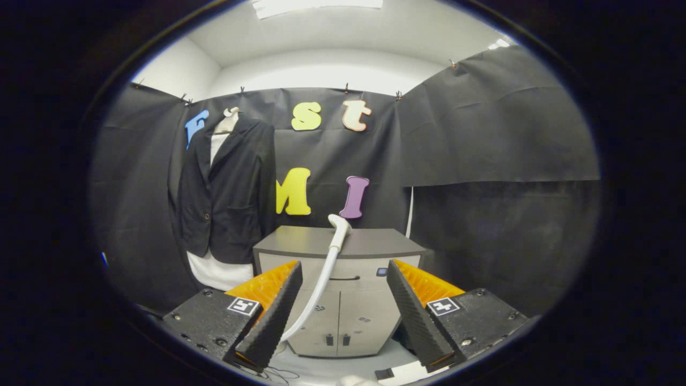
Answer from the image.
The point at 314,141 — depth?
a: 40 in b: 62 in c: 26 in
a
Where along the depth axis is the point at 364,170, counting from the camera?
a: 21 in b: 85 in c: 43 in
c
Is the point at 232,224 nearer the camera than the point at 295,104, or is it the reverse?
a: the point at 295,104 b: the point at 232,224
b
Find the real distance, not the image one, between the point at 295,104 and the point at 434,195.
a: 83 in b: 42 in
b
